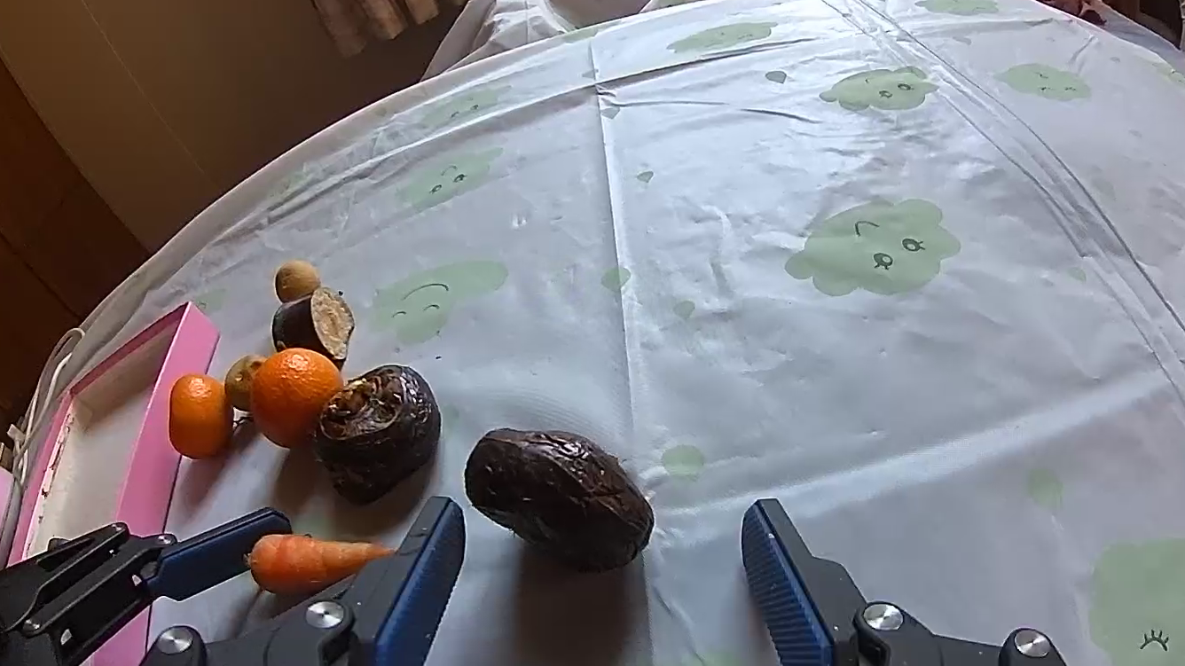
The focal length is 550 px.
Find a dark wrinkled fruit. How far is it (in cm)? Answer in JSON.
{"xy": [558, 512], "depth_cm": 11.4}
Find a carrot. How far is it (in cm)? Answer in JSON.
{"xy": [314, 560], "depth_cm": 14.2}
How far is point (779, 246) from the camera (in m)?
0.181
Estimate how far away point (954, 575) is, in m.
0.101
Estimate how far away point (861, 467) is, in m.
0.126
